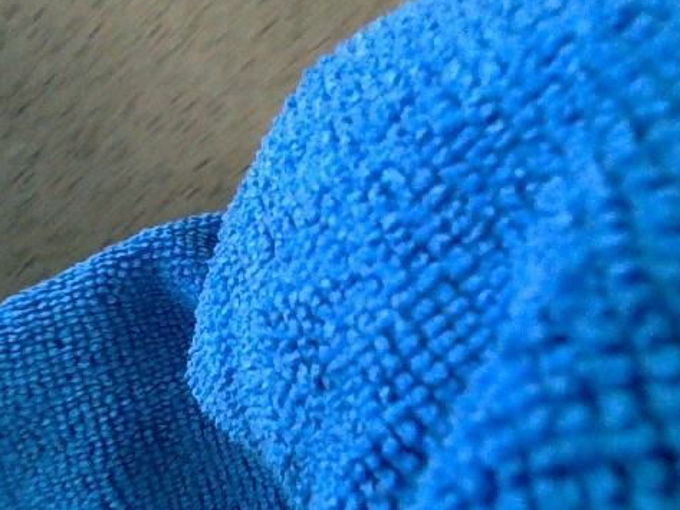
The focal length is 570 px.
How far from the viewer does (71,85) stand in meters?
0.166

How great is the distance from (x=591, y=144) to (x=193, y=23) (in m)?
0.148

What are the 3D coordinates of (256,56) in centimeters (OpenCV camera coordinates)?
(-2.4, -5.7, 16.7)

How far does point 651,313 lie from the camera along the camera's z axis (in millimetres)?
43

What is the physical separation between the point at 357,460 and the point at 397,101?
0.129ft

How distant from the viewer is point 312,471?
0.211 ft

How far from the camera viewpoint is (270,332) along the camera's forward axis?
0.229ft

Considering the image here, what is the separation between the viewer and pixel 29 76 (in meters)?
0.167

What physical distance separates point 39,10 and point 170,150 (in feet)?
0.196

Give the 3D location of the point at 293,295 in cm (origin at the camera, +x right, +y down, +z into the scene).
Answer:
(-0.5, 0.5, 6.8)

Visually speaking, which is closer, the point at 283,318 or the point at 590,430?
the point at 590,430

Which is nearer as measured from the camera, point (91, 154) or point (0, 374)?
point (0, 374)

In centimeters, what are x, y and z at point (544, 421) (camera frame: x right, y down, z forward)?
(1.7, 1.4, 4.6)

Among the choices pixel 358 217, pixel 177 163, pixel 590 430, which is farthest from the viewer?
pixel 177 163

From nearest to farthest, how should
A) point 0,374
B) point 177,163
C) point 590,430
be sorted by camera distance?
1. point 590,430
2. point 0,374
3. point 177,163

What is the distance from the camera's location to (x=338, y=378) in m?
0.062

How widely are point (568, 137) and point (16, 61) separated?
0.551 ft

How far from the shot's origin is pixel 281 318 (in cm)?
6.9

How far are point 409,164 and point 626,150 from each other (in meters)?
0.022

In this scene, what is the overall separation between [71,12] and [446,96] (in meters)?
0.152

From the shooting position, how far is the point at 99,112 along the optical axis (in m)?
0.164

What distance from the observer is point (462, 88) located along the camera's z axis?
0.060 metres

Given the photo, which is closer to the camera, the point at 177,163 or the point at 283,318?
the point at 283,318
